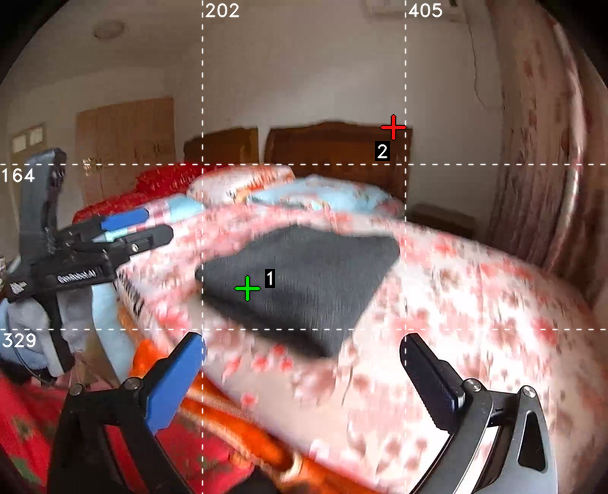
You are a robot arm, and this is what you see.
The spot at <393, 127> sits 5.1 ft from the camera.
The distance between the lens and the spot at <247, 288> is 0.8 ft.
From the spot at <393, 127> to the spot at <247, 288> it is 6.2 ft.
